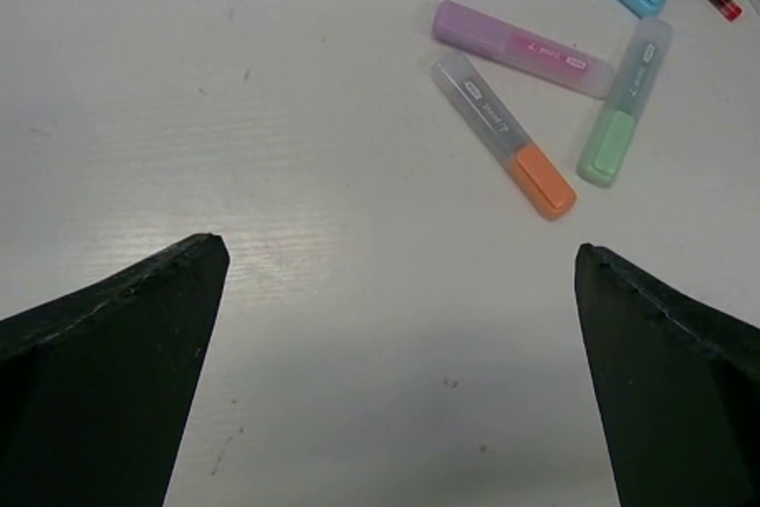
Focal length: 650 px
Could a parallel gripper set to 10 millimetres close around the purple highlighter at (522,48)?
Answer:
nope
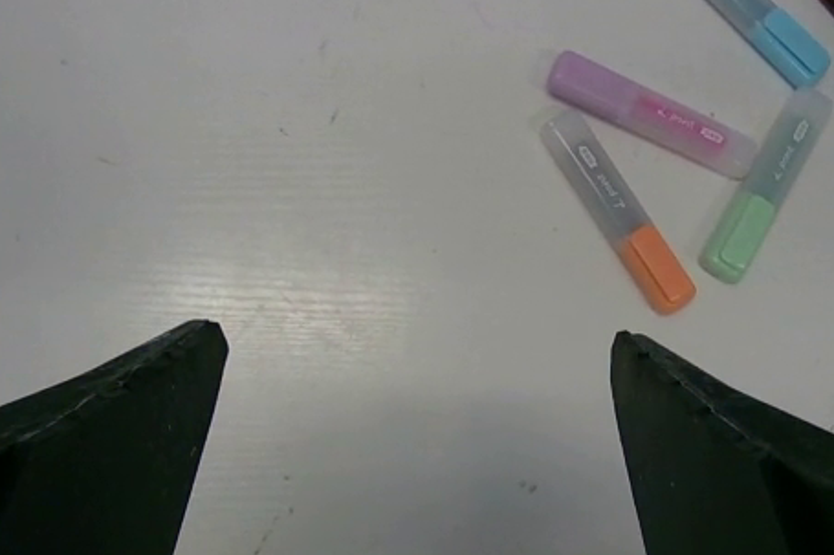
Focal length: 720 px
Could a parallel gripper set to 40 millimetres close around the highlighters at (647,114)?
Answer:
yep
